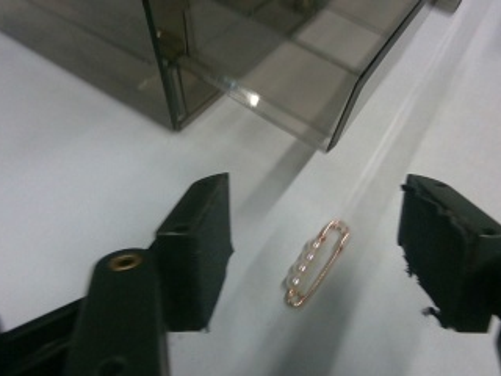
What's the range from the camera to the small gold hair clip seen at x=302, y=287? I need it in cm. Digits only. 12.0
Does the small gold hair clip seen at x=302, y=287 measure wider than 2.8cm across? no
